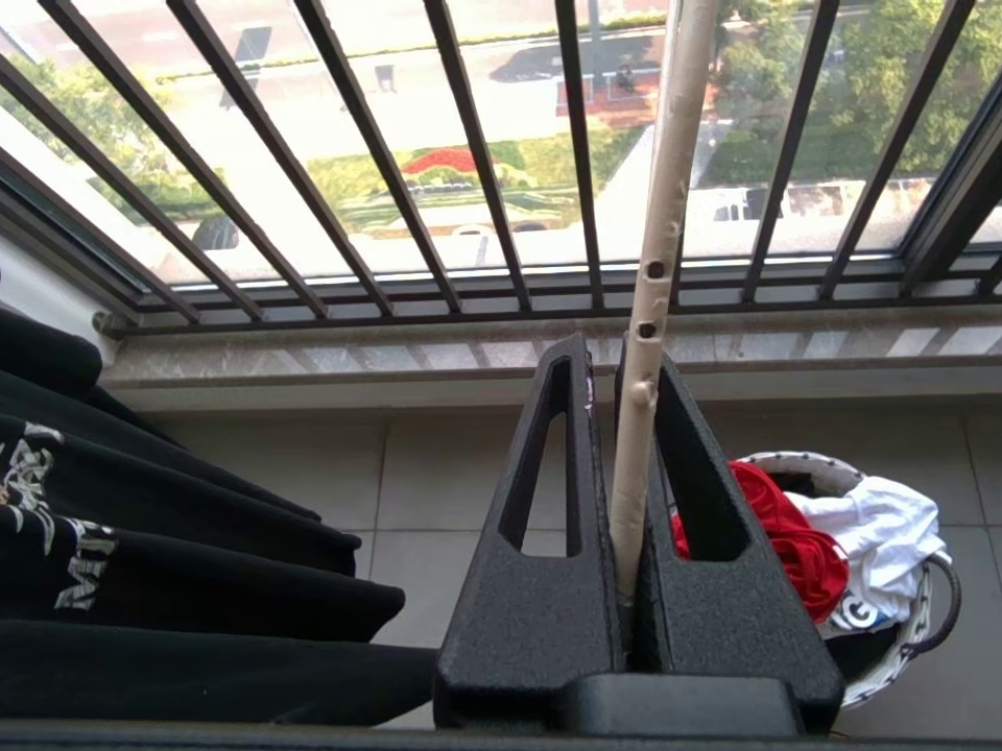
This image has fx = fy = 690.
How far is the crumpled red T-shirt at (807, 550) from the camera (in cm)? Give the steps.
Real size ≈ 19.8 cm
Endpoints: (766, 473), (836, 604)
Size in pixels = √((836 − 766)² + (604 − 473)²) = 149 px
Depth = focal length × real size / size in pixels = 690 × 19.8 / 149 = 91.7 cm
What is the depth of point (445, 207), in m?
1.017
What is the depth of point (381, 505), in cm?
144.9
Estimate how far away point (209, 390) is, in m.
1.387
